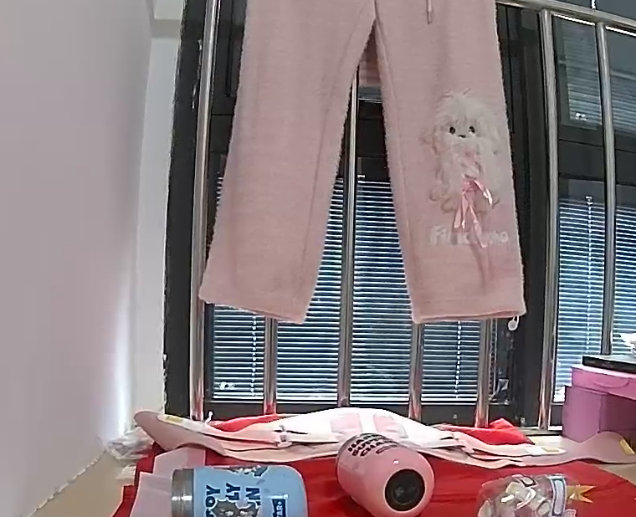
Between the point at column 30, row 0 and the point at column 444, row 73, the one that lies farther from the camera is the point at column 444, row 73.
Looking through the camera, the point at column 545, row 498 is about 521 mm away.
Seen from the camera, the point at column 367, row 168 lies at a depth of 1113 mm.
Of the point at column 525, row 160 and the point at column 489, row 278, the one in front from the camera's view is the point at column 489, row 278.
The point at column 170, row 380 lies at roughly 1104 mm from the camera.
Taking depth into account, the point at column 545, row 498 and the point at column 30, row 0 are 704 mm apart.
